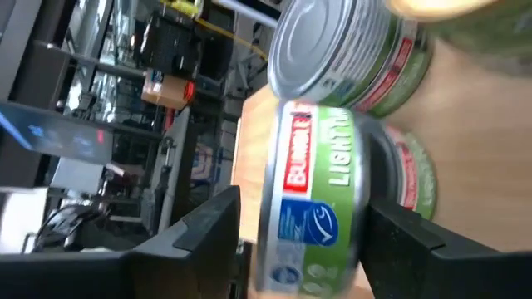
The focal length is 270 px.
What's the left-right separation from the fingertips to the gold tin at (465, 21)? Give it in m.
Answer: Right 0.051 meters.
Find how much the gold tin at (465, 21) is above or below the end effector axis, per the wrist camera. Give it in m.
Answer: Up 0.064 meters.
